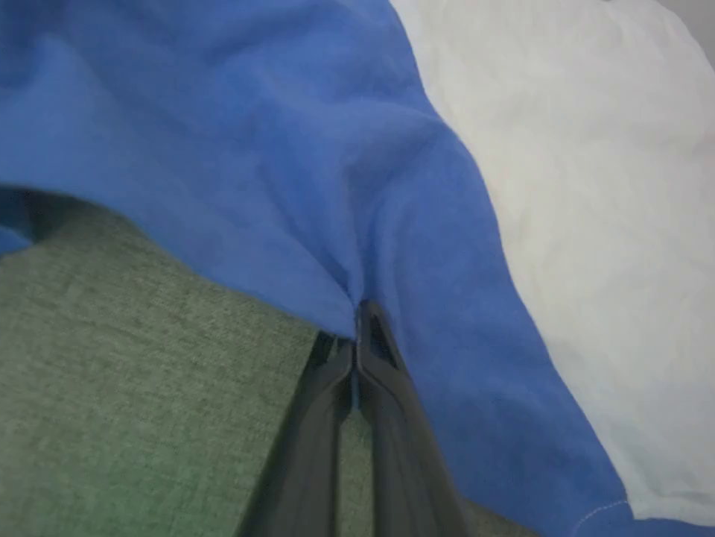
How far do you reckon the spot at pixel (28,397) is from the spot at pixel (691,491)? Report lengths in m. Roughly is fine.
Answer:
Around 0.24 m.
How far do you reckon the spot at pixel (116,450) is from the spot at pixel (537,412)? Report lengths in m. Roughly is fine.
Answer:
Around 0.13 m.
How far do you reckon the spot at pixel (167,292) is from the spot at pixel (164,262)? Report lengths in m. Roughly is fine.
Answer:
Around 0.01 m.
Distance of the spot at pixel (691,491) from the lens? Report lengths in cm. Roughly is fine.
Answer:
15 cm or so.
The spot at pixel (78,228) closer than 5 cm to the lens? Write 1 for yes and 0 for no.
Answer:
0
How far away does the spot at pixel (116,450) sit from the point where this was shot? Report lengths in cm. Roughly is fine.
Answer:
About 10 cm from the camera.
